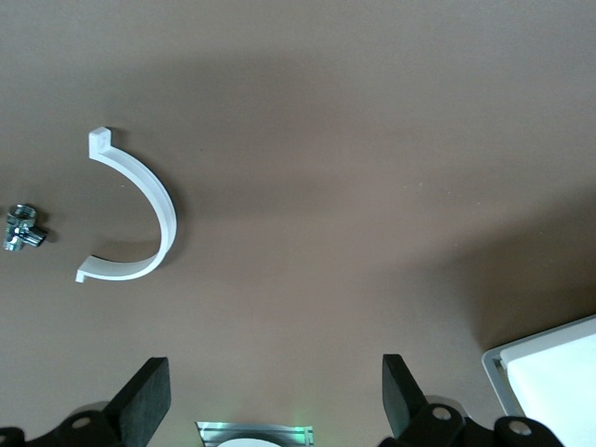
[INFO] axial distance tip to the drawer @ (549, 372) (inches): 9.9
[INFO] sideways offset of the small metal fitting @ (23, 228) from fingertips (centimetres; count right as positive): -30.0
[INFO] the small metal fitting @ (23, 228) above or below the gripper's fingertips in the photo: above
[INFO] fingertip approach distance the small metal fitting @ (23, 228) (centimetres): 24.0
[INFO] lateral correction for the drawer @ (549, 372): right
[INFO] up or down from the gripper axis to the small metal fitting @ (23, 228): up
